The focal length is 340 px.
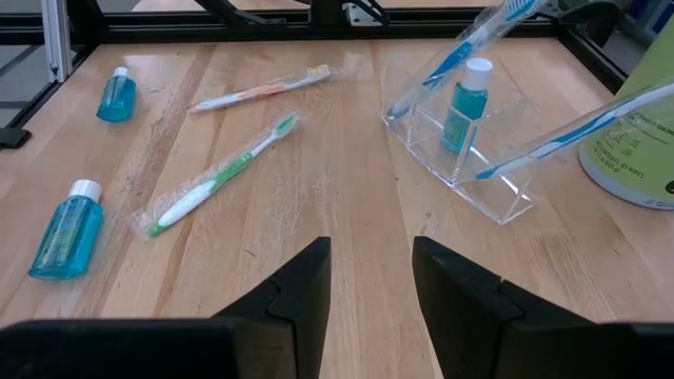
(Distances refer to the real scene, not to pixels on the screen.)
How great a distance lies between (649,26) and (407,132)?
2980mm

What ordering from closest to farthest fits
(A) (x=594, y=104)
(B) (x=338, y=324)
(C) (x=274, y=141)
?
1. (B) (x=338, y=324)
2. (C) (x=274, y=141)
3. (A) (x=594, y=104)

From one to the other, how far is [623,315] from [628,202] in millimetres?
123

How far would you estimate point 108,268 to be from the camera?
269 millimetres

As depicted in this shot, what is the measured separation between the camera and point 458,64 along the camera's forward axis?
1.010ft

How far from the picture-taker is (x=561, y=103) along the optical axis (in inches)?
16.49

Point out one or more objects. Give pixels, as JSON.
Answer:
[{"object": "clear plastic holder", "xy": [457, 142]}]

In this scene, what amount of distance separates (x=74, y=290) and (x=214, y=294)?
0.11 m

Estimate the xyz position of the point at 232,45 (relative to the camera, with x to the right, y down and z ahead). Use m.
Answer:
(-0.165, -0.223, 0.521)

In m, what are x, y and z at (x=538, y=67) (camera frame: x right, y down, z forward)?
(0.282, -0.174, 0.477)

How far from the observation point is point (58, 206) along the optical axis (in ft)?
0.94

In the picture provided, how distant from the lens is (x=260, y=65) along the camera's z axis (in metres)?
0.48

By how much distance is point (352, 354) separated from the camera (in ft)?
0.74

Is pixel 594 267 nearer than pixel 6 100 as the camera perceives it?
Yes

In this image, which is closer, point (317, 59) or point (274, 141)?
point (274, 141)

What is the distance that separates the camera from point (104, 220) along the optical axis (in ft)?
0.99

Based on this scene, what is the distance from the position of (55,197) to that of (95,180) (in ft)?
0.12

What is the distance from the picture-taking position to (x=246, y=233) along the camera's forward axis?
292 mm
